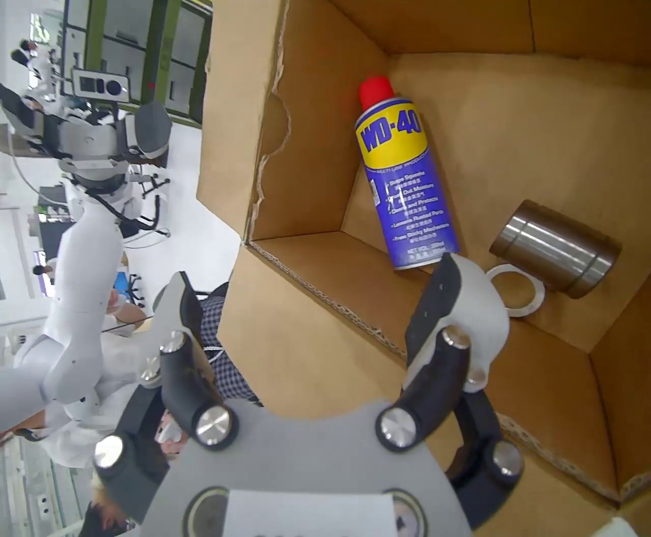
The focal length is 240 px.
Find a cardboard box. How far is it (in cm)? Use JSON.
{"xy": [319, 308], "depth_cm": 18.2}
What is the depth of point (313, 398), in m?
0.185
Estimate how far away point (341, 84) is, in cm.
23.7
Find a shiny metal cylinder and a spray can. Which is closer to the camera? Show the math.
Shiny metal cylinder: at (548, 245), depth ≈ 16.0 cm
Spray can: at (401, 172), depth ≈ 22.9 cm
Compare the depths: 16.0 < 22.9
Answer: shiny metal cylinder
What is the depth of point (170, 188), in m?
2.338
